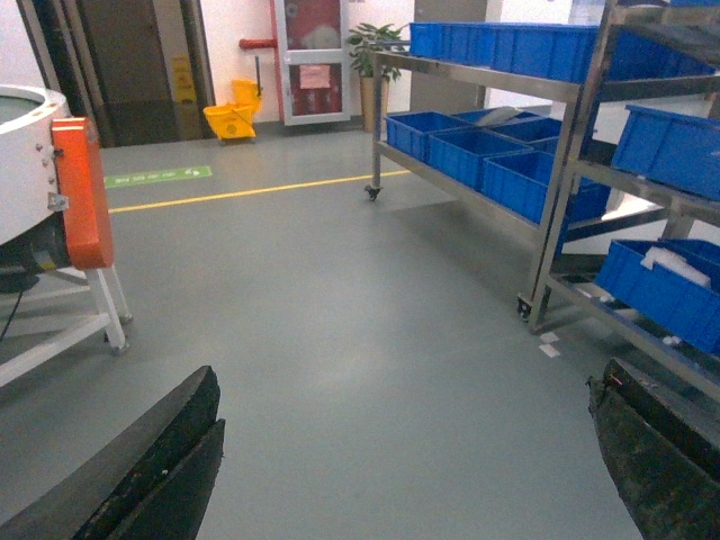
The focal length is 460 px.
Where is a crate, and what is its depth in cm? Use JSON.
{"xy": [666, 146], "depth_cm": 121.3}
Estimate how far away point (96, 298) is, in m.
1.499
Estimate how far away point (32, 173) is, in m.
1.139
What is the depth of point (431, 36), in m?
2.327
